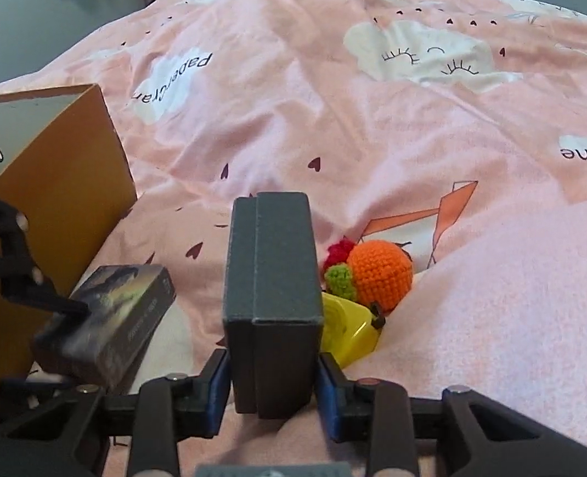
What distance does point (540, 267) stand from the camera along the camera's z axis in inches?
5.09

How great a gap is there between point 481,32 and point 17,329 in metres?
0.61

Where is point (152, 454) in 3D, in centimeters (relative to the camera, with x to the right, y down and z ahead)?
(-2.4, 3.7, 6.1)

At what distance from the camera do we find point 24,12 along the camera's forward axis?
1.26 m

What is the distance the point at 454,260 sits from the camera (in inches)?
7.27

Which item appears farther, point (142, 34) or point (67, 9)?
point (67, 9)

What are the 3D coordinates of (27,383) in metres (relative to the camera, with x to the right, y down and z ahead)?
(-0.119, 0.063, 0.147)

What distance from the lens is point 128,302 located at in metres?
0.21

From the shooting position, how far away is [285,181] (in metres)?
0.30

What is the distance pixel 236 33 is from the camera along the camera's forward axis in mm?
454

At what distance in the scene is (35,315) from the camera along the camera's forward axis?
22.4 cm

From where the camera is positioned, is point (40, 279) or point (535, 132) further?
point (535, 132)

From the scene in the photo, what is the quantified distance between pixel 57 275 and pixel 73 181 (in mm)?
65

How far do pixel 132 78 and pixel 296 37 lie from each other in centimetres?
25.3

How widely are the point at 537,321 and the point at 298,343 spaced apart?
2.88 inches

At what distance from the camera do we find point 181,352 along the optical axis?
20.8cm

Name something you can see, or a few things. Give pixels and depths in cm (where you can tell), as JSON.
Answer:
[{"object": "dark grey box", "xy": [271, 301]}, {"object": "pink bedspread", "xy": [391, 114], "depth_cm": 34.8}, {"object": "orange carton", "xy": [24, 202]}, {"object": "crocheted orange toy", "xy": [381, 274], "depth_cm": 21.8}]

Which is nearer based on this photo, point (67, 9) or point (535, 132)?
point (535, 132)
